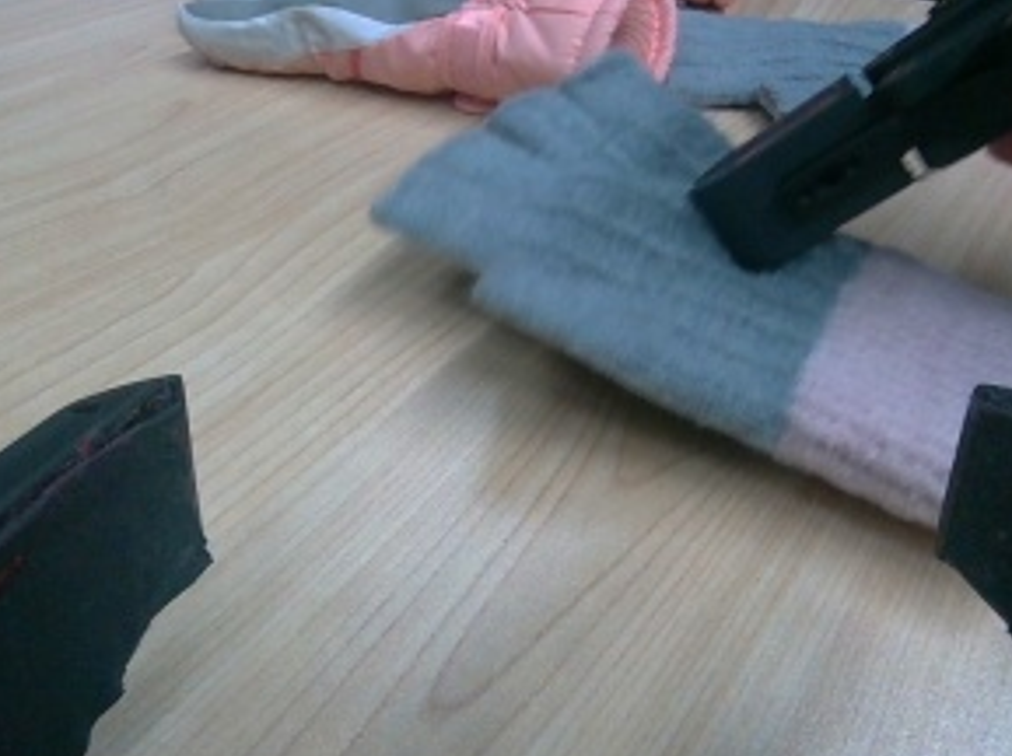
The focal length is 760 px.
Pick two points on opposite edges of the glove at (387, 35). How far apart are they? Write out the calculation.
Real size ≈ 18.9 cm
Endpoints: (183, 35), (674, 35)
Size in the image = 674 - 183 = 491 px
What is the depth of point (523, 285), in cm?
16.2
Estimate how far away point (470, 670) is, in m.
0.127
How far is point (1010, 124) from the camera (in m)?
0.138
